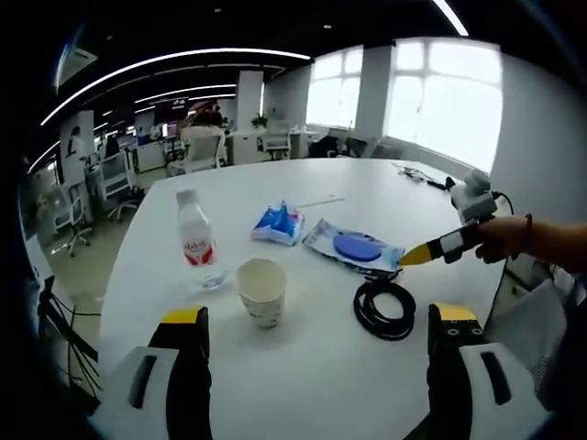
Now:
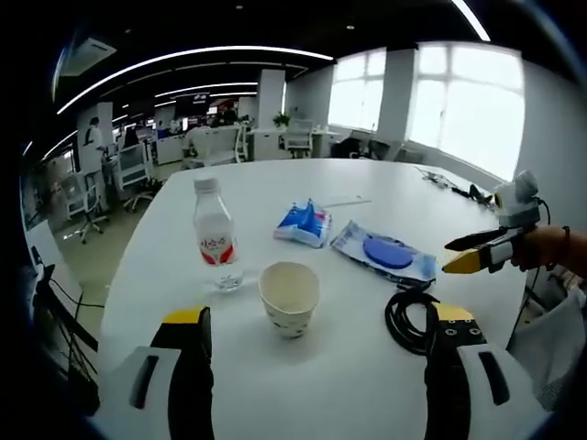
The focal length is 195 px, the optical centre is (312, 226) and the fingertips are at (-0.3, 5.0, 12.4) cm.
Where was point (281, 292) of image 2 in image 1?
[253, 285]
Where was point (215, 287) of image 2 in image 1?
[199, 286]
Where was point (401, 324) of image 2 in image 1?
[369, 313]
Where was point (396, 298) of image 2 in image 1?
[363, 288]
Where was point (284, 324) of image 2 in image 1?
[258, 313]
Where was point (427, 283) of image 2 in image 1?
[395, 273]
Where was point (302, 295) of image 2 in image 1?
[273, 287]
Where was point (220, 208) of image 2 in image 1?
[199, 215]
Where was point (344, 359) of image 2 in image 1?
[316, 345]
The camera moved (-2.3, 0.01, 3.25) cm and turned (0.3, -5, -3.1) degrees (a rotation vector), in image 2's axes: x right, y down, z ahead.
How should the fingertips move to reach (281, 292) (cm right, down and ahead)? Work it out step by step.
Match in image 1: (253, 285)
Lens distortion: too large to triangulate
Depth by eye ~ 21.9 cm
Right of the camera ~ -3.6 cm
Down from the camera ~ 7.8 cm
Offset = (right, down, depth) - fingertips = (-3.6, 7.8, 21.9) - (-0.3, 5.0, 12.4) = (-3.3, 2.8, 9.5) cm
If I closed now, would that point be between the fingertips? no
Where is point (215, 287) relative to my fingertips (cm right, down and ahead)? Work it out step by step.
Match in image 1: (199, 286)
Lens distortion: too large to triangulate
Depth by eye ~ 26.6 cm
Right of the camera ~ -15.2 cm
Down from the camera ~ 9.5 cm
Offset = (right, down, depth) - fingertips = (-15.2, 9.5, 26.6) - (-0.3, 5.0, 12.4) = (-14.9, 4.5, 14.2) cm
If I closed now, would that point be between the fingertips? no
